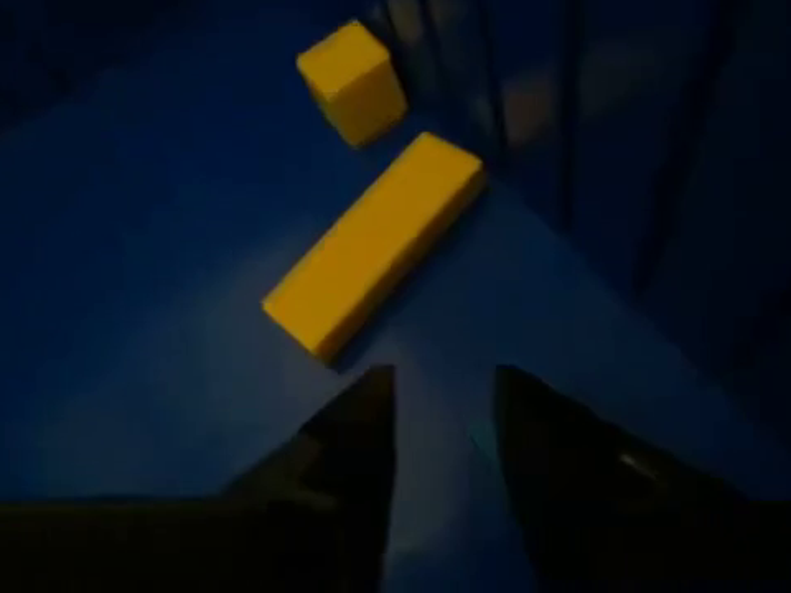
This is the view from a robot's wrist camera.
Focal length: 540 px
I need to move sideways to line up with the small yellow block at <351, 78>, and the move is 1.1 inches to the left.
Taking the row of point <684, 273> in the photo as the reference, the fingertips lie below it.
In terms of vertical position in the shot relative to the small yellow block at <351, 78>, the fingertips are further down.
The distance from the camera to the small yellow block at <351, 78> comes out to 8.1 inches.
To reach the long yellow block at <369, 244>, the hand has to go left.
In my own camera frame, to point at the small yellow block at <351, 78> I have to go up.
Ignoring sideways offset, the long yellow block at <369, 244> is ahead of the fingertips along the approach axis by 3.5 inches.
